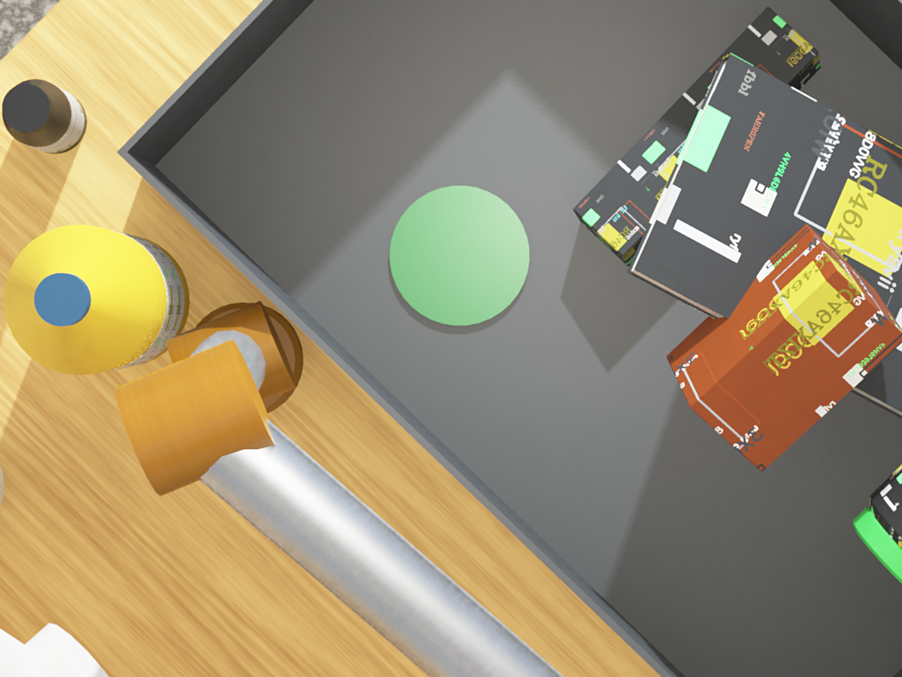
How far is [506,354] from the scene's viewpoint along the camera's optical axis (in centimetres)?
188.2

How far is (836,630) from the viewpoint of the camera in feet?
6.182

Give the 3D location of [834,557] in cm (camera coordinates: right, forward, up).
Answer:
(25.6, 188.4, -14.6)

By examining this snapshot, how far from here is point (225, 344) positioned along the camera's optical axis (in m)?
1.400

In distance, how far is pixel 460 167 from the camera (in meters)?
1.880

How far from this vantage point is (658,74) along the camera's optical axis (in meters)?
1.880

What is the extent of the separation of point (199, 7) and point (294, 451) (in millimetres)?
558

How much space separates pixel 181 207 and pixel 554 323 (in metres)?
0.295

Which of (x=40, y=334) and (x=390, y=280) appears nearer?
(x=40, y=334)

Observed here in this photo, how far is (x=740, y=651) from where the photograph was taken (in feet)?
6.181

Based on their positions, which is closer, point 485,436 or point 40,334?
point 40,334

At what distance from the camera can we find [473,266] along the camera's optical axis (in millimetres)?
1877

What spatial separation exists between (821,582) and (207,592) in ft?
1.346

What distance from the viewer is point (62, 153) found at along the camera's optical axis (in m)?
1.881

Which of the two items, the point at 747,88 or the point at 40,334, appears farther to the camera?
the point at 747,88

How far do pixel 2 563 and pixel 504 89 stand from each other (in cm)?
46.1

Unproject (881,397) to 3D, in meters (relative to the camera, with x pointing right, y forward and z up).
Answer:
(0.267, 1.751, -0.037)

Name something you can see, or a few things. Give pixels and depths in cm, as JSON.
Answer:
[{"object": "bottle", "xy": [43, 116], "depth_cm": 174.9}, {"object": "box", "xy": [785, 349], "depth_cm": 168.4}]
